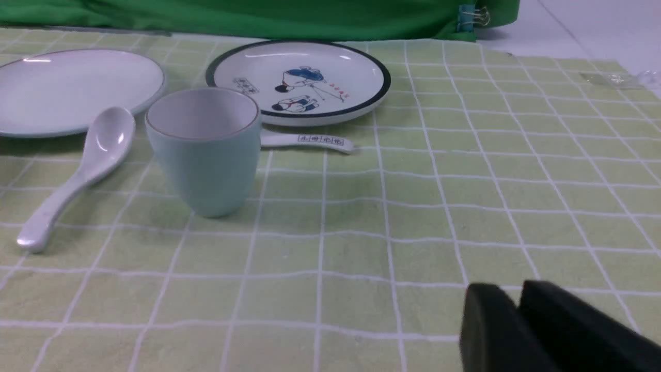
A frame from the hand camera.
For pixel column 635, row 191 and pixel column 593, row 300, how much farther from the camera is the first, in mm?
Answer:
90
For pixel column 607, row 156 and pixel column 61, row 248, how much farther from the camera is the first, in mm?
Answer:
114
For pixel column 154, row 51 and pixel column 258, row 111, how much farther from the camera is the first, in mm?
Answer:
263
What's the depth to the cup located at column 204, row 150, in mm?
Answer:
284
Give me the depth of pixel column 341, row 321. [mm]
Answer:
268
